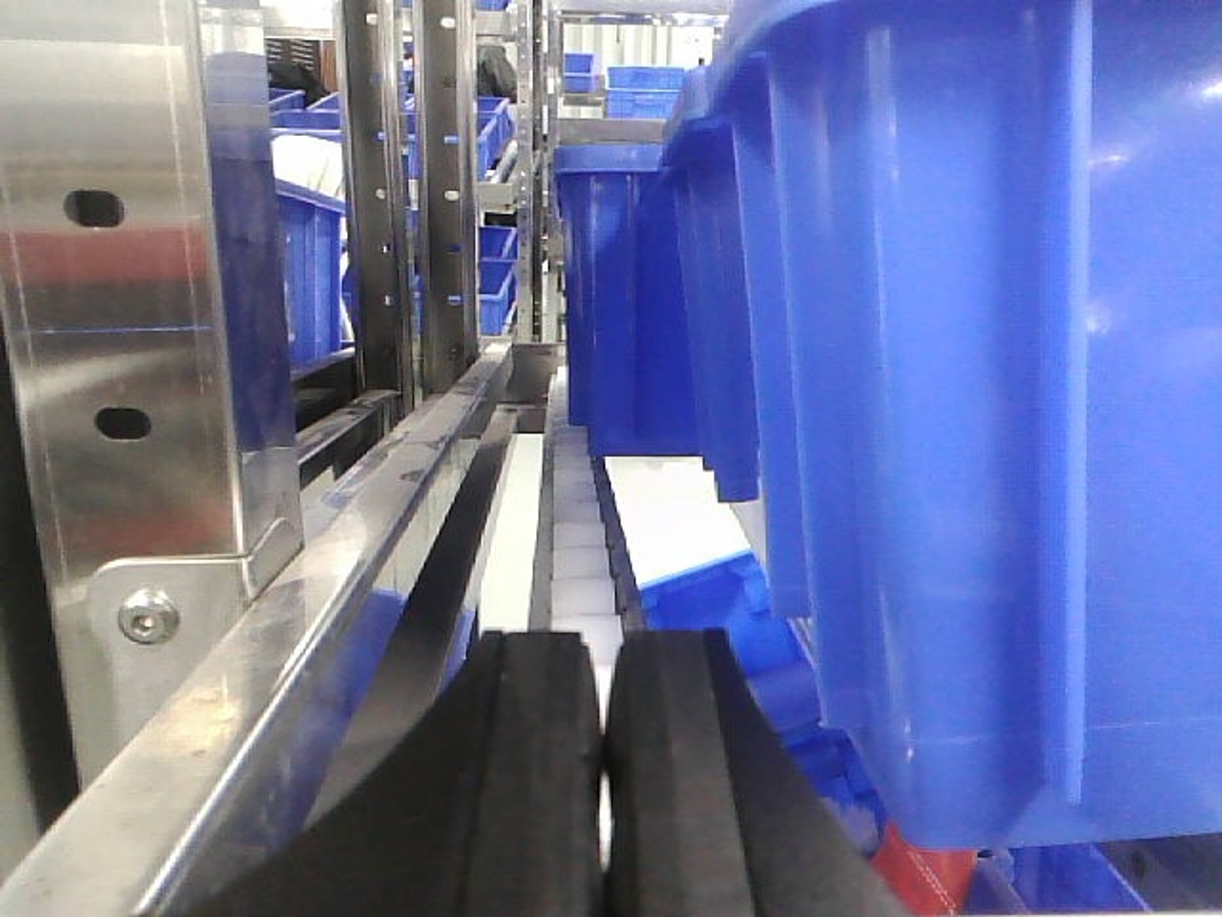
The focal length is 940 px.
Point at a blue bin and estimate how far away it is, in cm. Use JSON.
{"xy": [312, 218], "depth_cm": 77.6}
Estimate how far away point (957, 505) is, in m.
0.18
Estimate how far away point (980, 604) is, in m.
0.18
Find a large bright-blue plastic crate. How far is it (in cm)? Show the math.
Pixel: (631, 371)
Edges: (605, 146), (636, 452)
Apparent span = √((636 − 605)² + (452 − 146)²) = 308 px
Physical span ≈ 17.7 cm
Distance from the camera = focal length × physical span / apparent span = 940 × 17.7 / 308 = 54.0 cm
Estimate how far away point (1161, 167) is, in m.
0.17
